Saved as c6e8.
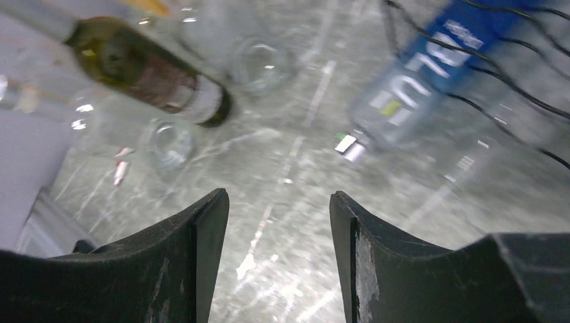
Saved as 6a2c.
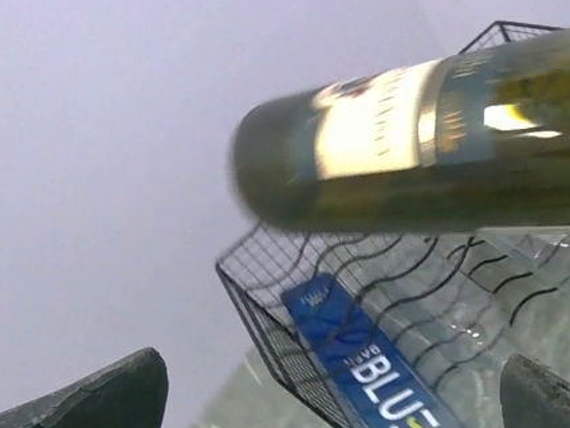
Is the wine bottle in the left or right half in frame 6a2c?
right
